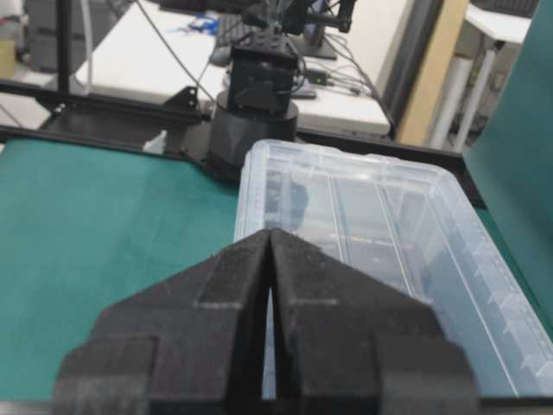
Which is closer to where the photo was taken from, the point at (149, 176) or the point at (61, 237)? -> point at (61, 237)
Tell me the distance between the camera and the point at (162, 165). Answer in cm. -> 77.5
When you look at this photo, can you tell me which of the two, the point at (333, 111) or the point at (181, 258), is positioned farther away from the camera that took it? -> point at (333, 111)
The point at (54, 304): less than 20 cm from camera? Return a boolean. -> false
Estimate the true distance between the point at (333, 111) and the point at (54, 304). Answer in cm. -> 72.7
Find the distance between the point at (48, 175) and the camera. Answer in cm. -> 71.4
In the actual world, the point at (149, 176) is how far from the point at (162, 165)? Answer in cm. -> 3.6
